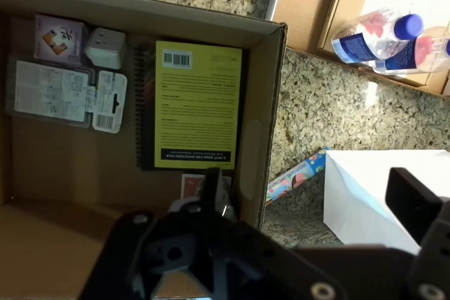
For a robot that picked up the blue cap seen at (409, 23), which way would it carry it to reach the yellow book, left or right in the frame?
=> Left.
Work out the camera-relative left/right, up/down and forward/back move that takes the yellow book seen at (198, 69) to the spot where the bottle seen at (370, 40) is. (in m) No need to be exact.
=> Right: 0.25 m, up: 0.02 m and back: 0.07 m.
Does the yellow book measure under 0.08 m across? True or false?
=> False.
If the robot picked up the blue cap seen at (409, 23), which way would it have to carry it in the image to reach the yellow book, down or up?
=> Down.
